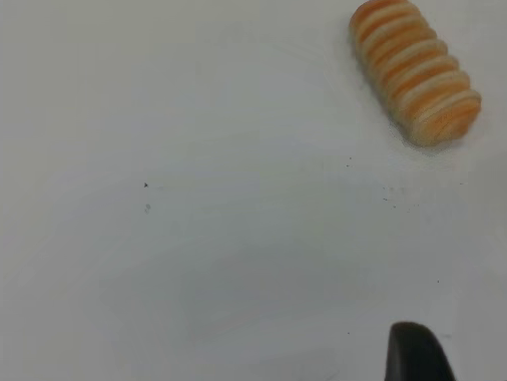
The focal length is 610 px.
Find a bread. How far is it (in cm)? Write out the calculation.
Location: (425, 91)
Edges: (366, 3), (458, 137)
Apparent size = √((458 - 366)² + (137 - 3)²) = 163 px
Actual size ≈ 13.9 cm
Depth = focal length × actual size / apparent size = 610 × 13.9 / 163 = 52.0 cm
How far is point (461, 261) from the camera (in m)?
0.455
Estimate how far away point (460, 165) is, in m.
0.490
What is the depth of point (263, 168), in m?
0.502
